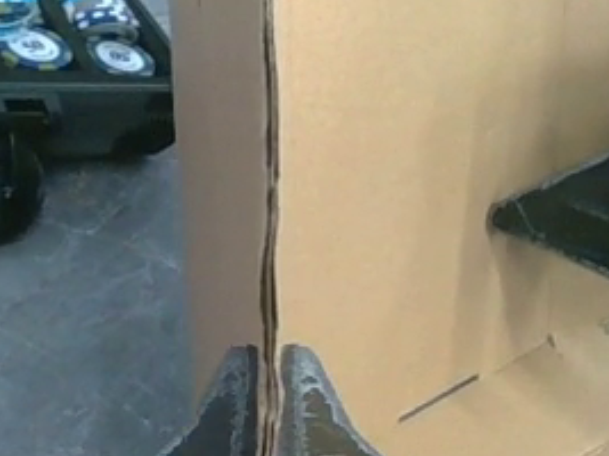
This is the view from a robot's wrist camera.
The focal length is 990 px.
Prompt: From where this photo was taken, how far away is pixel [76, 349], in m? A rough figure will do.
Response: About 0.43 m.

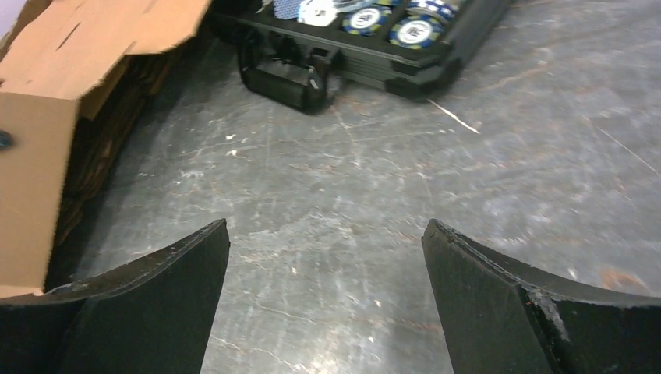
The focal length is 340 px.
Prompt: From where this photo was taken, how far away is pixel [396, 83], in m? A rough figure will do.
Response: About 0.29 m.

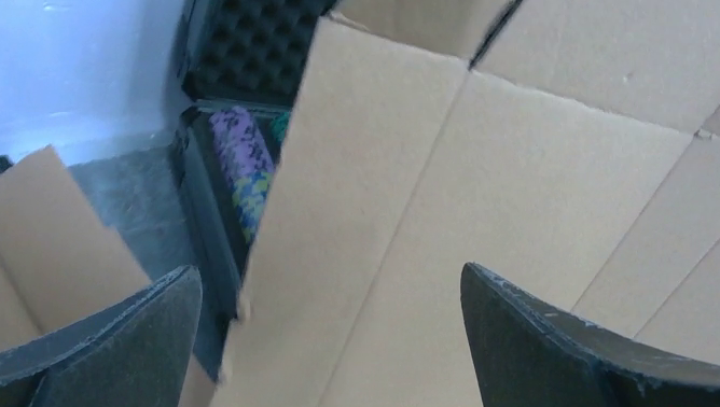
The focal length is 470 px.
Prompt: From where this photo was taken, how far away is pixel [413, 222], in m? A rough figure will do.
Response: About 0.19 m.

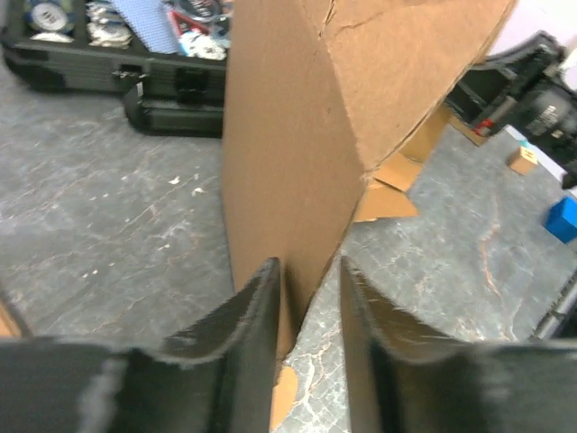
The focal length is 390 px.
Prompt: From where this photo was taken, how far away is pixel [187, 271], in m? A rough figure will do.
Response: About 0.35 m.

